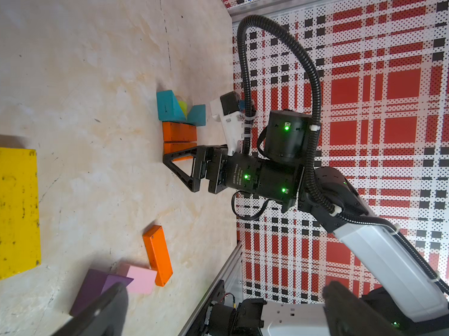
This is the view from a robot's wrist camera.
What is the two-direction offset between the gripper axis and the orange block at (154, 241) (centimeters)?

The in-plane displacement from the gripper axis to the orange block at (154, 241) amounts to 10.1 centimeters to the left and 12.2 centimeters down.

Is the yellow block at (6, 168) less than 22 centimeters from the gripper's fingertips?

yep

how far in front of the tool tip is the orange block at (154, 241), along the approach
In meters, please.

0.161 meters or so.

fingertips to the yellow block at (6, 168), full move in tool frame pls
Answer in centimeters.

Move 15.6 centimeters to the left, 2.8 centimeters up and 7.0 centimeters forward.

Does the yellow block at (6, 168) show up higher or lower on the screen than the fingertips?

In the photo, the yellow block at (6, 168) appears higher than the fingertips.

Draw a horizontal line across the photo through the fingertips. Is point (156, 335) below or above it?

In the photo, point (156, 335) is below the fingertips.

